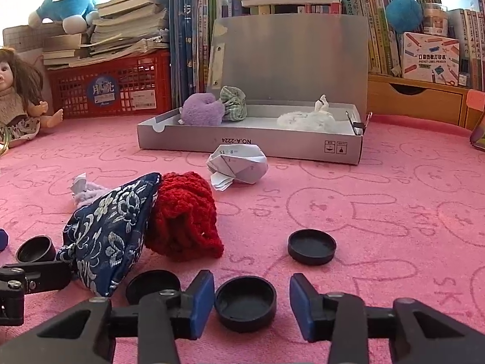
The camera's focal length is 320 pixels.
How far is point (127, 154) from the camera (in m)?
0.42
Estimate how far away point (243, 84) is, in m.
0.62
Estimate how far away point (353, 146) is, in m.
0.36
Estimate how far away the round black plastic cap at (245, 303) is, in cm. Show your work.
Physical size ≈ 3.0 cm
Opposite edges: (245, 275), (245, 332)
Size in the image = 332 - 275 = 57 px
Distance = focal length · physical size / size in the image = 320 · 3.0 / 57 = 16.8 cm
